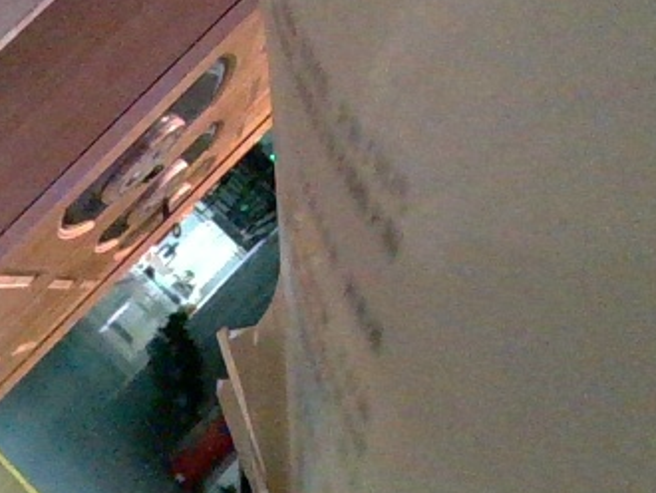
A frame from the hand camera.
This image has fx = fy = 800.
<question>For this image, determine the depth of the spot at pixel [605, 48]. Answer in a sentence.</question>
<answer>Relative to the camera, the spot at pixel [605, 48] sits at a depth of 0.096 m.</answer>
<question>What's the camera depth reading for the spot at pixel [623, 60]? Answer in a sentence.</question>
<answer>The z-distance from the camera to the spot at pixel [623, 60] is 0.095 m.</answer>
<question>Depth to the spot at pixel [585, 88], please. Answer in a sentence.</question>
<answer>The spot at pixel [585, 88] sits 0.098 m from the camera.</answer>
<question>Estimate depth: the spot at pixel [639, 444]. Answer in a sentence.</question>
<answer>Seen from the camera, the spot at pixel [639, 444] lies at a depth of 0.101 m.</answer>
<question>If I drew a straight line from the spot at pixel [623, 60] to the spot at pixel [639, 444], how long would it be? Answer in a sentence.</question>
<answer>The real-world distance between the spot at pixel [623, 60] and the spot at pixel [639, 444] is approximately 0.045 m.</answer>
